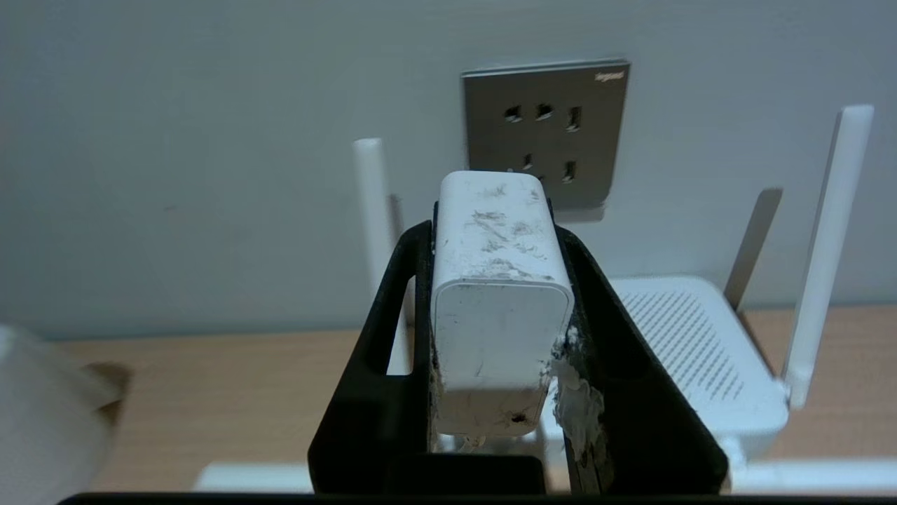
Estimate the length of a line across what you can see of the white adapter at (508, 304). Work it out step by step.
Physical size ≈ 2.8 cm
Edges: (431, 304), (574, 304)
Apparent size = 574 - 431 = 143 px
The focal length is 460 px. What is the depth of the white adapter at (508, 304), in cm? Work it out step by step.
Depth = focal length * physical size / apparent size = 460 * 2.8 / 143 = 9.0 cm
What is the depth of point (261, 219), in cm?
29.9
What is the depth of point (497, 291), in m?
0.087
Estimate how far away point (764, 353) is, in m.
0.321
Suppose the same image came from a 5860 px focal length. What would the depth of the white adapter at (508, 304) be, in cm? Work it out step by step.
Depth = focal length * physical size / apparent size = 5860 * 2.8 / 143 = 114.7 cm
